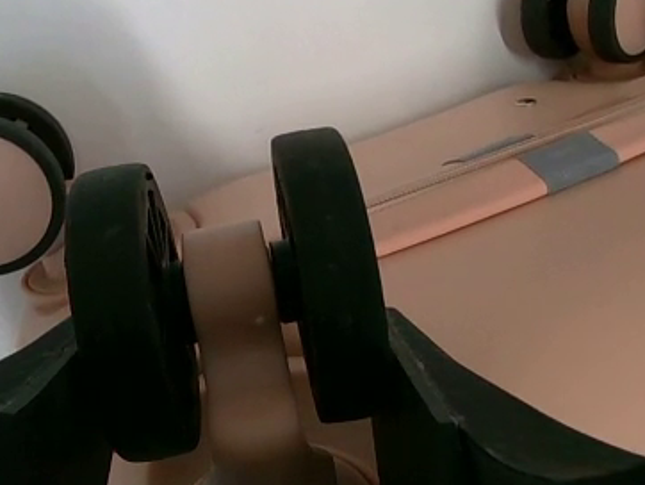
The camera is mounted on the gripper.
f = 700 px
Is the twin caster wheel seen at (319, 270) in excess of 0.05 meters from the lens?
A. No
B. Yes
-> B
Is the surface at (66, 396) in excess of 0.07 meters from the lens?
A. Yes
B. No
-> A
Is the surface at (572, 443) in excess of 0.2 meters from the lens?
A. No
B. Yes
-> A
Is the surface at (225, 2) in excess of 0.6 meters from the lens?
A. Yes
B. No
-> B
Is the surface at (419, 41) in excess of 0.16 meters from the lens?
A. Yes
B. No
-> A
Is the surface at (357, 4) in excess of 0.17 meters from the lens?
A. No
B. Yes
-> B
